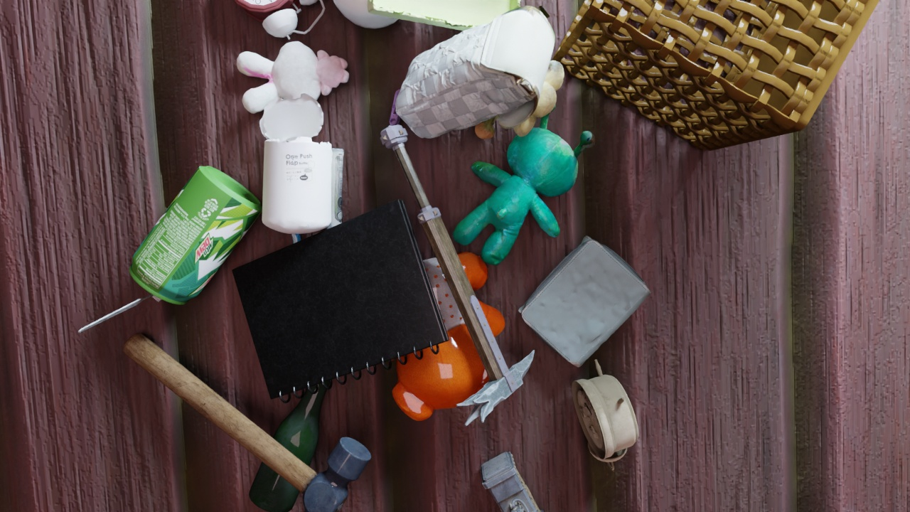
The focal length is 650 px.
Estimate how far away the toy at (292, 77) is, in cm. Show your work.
Edges: (242, 95), (348, 73)
Real size ~ 12.4 cm
Size in the image = sqrt((348 - 242)**2 + (95 - 73)**2) = 108 px
Depth = focal length * real size / size in the image = 650 * 12.4 / 108 = 74.6 cm
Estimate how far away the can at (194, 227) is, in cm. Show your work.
Edges: (235, 180), (150, 294)
Real size ~ 16.2 cm
Size in the image = sqrt((235 - 150)**2 + (294 - 180)**2) = 142 px
Depth = focal length * real size / size in the image = 650 * 16.2 / 142 = 74.2 cm
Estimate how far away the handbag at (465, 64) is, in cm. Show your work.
Edges: (395, 111), (555, 42)
Real size ~ 18.9 cm
Size in the image = sqrt((555 - 395)**2 + (111 - 42)**2) = 174 px
Depth = focal length * real size / size in the image = 650 * 18.9 / 174 = 70.6 cm
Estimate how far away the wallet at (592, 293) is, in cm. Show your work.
Edges: (622, 259), (545, 341)
Real size ~ 13.3 cm
Size in the image = sqrt((622 - 545)**2 + (341 - 259)**2) = 112 px
Depth = focal length * real size / size in the image = 650 * 13.3 / 112 = 77.2 cm
